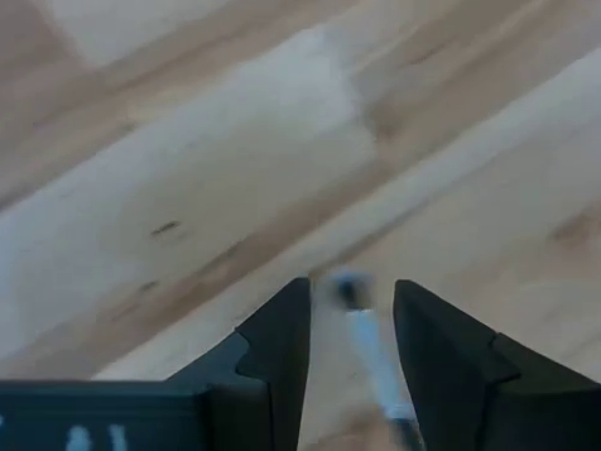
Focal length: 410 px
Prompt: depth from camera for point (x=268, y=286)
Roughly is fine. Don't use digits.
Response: ten centimetres

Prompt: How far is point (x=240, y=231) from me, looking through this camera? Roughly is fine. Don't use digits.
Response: ten centimetres

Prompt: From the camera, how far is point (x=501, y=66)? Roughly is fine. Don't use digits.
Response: ten centimetres

